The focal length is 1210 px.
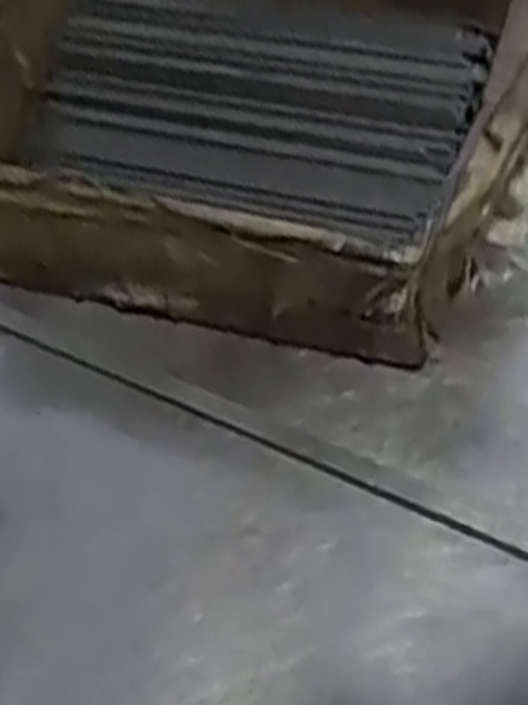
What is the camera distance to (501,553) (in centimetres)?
44.2

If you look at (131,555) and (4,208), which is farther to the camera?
(4,208)

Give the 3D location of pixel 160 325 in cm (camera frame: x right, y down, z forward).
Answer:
(-4.4, -1.1, 53.7)

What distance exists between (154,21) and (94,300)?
0.156 m

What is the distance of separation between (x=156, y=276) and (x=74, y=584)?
0.436 feet

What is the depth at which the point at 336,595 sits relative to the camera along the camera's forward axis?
449 millimetres

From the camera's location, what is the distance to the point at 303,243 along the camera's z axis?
1.501 feet

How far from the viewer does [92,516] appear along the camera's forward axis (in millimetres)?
489

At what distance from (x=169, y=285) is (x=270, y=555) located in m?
0.126

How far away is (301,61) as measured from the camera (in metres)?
0.594

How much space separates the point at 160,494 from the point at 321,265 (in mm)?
113

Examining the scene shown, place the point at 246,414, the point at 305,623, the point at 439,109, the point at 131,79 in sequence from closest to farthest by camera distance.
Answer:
the point at 305,623, the point at 246,414, the point at 439,109, the point at 131,79

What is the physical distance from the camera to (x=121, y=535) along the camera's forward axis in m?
0.481

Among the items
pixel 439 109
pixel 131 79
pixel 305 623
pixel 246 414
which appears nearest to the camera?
pixel 305 623

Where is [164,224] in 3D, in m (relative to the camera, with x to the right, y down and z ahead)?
(-0.038, -0.048, 0.486)

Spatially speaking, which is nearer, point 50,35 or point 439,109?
point 439,109

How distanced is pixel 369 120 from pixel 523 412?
0.527 ft

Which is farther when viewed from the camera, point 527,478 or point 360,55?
point 360,55

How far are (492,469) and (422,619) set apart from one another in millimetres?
68

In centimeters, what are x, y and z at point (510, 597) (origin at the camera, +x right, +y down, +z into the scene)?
(9.1, 9.0, 43.7)

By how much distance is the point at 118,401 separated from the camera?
51.9cm

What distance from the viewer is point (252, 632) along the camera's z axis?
1.460 ft

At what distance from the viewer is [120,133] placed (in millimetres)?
603
